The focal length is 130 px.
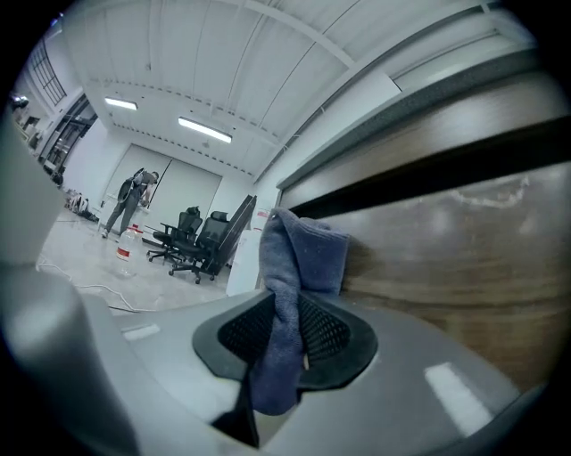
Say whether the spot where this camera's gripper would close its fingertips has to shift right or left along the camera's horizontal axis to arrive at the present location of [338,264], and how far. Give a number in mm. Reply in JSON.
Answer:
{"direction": "right", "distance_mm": 44}

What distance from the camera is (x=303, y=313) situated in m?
0.092

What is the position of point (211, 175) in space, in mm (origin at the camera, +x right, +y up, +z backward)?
(-2191, 1420, -3286)

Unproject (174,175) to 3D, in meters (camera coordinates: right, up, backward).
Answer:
(-3.096, 1.370, -2.815)

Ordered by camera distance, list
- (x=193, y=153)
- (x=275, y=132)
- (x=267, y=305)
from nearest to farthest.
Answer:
(x=267, y=305) < (x=275, y=132) < (x=193, y=153)

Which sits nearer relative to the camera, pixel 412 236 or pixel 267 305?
pixel 412 236

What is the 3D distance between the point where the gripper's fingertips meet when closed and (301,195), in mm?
118

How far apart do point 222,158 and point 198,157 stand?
73.4 centimetres

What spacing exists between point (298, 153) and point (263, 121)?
107.6 cm

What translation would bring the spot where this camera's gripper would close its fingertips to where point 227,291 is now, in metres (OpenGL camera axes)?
(-0.737, -0.731, -1.307)

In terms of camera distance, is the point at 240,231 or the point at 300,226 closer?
the point at 300,226

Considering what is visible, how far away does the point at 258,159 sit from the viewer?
9.872 feet

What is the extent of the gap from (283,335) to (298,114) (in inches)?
99.72

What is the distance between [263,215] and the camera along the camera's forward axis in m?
1.539

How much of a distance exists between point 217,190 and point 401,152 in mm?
3935

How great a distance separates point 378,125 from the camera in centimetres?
8.7

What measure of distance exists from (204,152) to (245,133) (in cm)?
177.4

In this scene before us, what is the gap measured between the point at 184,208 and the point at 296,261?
3.948 m

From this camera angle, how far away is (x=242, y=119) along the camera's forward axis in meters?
1.992

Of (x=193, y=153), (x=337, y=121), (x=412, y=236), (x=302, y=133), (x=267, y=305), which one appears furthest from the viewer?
(x=193, y=153)

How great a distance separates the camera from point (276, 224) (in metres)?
0.108

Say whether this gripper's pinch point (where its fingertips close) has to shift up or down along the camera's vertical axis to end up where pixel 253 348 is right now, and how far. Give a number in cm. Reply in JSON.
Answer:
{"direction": "down", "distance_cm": 3.4}

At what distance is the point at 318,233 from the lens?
0.317ft

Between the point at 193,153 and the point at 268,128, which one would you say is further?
the point at 193,153

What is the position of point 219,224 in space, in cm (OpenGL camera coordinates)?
(-115.8, 1.6, -207.4)

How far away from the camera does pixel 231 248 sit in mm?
2293

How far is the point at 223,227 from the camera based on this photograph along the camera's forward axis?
2.092 meters
